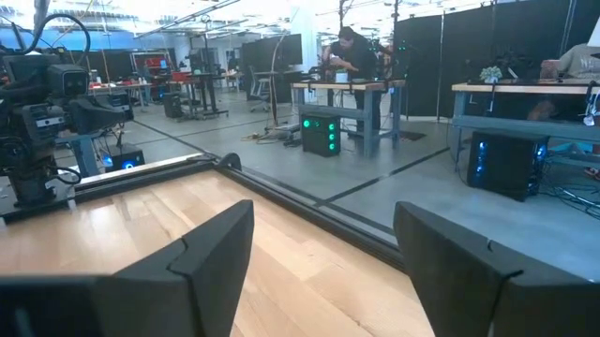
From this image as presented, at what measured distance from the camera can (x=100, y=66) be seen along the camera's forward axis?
15.026 ft

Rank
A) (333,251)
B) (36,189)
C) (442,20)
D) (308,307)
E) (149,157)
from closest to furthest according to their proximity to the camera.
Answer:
(308,307) → (333,251) → (36,189) → (149,157) → (442,20)

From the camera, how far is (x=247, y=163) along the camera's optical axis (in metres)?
3.381

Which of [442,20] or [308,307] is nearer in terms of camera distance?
[308,307]

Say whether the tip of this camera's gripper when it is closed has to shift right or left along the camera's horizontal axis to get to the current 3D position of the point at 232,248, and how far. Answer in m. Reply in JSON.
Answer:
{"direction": "left", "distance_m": 0.028}

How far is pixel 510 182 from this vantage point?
2359 mm

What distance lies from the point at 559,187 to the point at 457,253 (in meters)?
3.087

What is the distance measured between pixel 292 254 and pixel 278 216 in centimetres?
11.4

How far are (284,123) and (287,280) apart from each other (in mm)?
4249

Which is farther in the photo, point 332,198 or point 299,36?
point 299,36

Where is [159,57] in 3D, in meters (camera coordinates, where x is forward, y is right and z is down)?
(4.967, -2.266, -1.799)

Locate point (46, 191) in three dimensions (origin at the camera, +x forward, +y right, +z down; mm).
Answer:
(602, -500, 47)

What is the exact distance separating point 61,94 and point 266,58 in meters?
4.001

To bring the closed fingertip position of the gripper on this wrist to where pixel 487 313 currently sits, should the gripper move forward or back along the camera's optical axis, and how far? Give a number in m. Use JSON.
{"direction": "back", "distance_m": 0.045}

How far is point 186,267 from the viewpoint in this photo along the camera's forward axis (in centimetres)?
6.1

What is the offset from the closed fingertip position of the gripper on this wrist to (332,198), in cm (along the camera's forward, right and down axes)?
(232.8, 25.3, 22.7)

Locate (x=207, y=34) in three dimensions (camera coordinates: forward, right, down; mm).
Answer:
(5010, -1498, -2197)

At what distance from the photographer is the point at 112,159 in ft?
7.732

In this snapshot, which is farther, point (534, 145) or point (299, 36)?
point (299, 36)

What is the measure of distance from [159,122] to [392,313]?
5.372 meters

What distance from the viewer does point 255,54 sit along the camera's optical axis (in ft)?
14.752

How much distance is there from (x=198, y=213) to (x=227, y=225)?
0.509 metres

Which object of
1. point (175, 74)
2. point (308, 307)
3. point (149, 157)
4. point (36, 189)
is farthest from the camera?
point (175, 74)

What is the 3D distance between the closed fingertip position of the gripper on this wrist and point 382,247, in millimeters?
318

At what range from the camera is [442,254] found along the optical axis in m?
0.079

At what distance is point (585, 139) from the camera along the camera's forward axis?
2121 mm

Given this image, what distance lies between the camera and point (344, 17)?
4.335 metres
